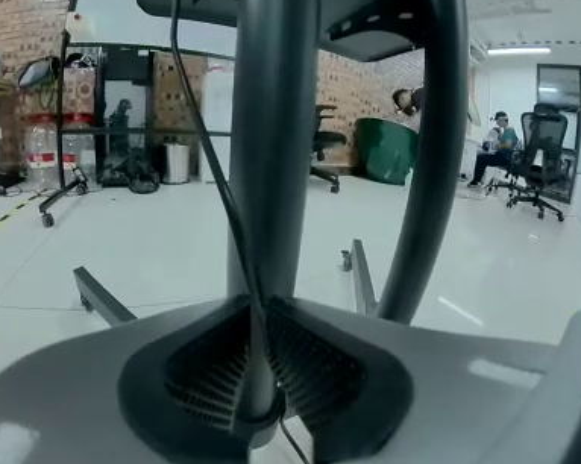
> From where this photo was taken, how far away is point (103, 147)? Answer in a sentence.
From where the picture was taken, point (103, 147) is about 111.4cm away.
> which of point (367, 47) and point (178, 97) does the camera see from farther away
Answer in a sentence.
In terms of distance to the camera, between point (367, 47) and point (178, 97) the larger belongs to point (178, 97).
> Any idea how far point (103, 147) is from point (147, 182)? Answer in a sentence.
From point (103, 147) to point (147, 182) it is 42.2cm.
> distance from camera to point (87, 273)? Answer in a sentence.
Point (87, 273) sits 36.6cm from the camera.
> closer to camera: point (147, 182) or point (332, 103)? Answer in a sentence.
From the camera's viewpoint, the closer of point (147, 182) and point (332, 103) is point (147, 182).
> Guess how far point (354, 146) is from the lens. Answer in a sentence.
The distance between the lens and point (354, 146) is 256.6cm.
